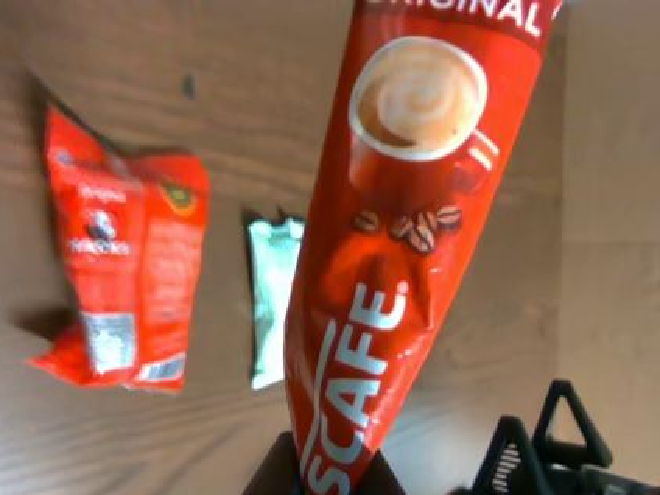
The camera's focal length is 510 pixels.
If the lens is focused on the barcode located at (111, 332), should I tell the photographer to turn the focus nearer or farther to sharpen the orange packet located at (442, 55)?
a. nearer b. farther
a
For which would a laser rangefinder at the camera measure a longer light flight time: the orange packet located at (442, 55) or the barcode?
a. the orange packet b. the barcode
b
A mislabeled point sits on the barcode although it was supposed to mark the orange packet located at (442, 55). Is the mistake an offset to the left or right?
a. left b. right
a
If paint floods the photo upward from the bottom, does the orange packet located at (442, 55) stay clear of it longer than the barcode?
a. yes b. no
a
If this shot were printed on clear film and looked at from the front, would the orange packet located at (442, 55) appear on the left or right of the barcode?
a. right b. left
a
